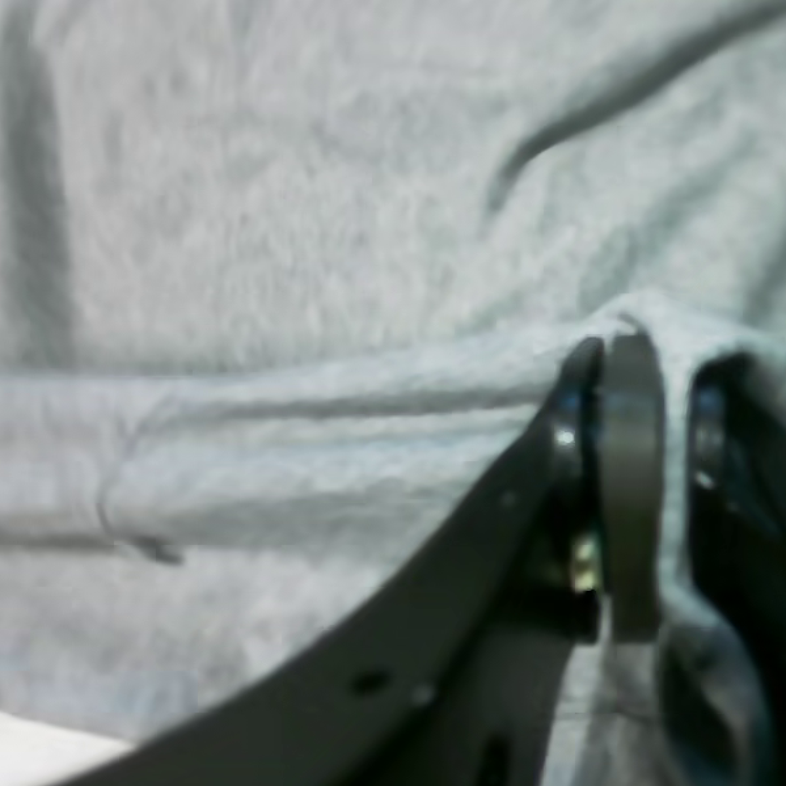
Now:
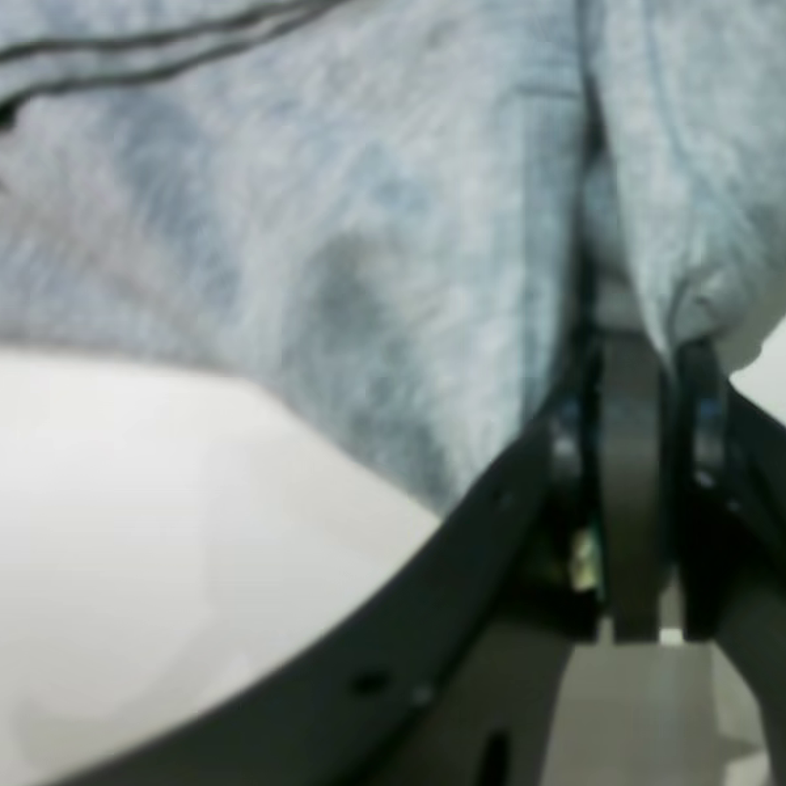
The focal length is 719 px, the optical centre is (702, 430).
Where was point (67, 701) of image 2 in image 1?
out of view
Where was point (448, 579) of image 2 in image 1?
on the gripper
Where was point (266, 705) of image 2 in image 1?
on the gripper
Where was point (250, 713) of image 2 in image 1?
on the gripper
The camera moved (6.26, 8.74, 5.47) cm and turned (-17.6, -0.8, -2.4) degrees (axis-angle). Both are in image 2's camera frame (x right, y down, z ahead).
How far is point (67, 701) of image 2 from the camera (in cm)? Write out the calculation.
In image 1: out of view, so can't triangulate
Depth by eye ≈ 15.7 cm
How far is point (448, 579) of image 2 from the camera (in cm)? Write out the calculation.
In image 1: it moves with the camera, so can't triangulate
Depth by eye ≈ 7.2 cm
